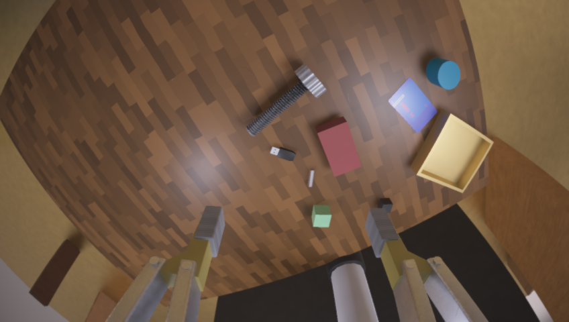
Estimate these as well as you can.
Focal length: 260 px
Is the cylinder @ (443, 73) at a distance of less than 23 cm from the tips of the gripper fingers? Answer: No
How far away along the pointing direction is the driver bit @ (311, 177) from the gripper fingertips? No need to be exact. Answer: Approx. 26 cm
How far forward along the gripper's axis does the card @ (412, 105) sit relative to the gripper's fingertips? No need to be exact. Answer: Approx. 27 cm
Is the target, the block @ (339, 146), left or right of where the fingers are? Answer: Right
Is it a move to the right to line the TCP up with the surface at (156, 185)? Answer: No
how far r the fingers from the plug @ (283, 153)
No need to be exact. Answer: Approx. 27 cm
